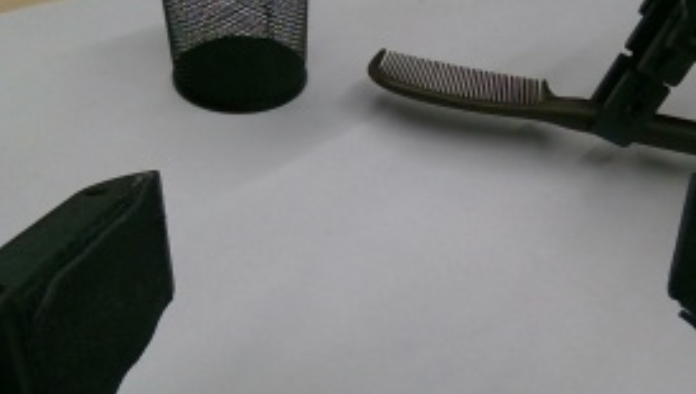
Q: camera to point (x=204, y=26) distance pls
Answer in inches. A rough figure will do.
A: roughly 12 in
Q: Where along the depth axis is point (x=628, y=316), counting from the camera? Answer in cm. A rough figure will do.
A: roughly 24 cm
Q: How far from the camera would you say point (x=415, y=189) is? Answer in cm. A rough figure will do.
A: roughly 29 cm
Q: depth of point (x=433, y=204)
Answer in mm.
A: roughly 282 mm
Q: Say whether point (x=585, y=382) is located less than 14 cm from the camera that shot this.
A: no
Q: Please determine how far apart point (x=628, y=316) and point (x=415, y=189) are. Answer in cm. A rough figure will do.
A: roughly 12 cm
